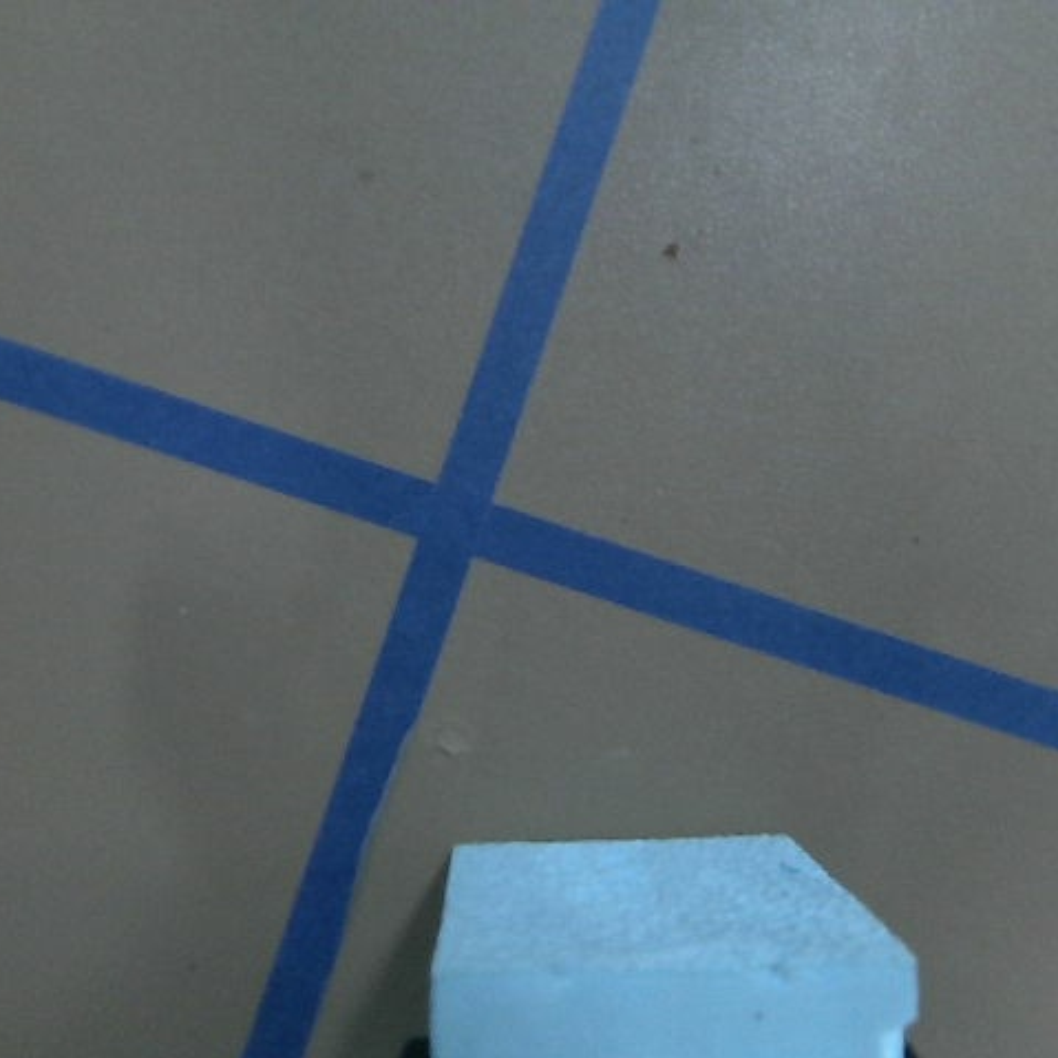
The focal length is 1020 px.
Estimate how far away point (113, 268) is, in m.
0.174
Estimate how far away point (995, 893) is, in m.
0.183
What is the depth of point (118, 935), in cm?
17.4
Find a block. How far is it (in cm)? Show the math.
Position in the image: (621, 948)
Edges: (438, 947), (904, 947)
Apparent size = 904 - 438 = 466 px
Actual size ≈ 5.9 cm
Depth = focal length × actual size / apparent size = 1020 × 5.9 / 466 = 12.9 cm
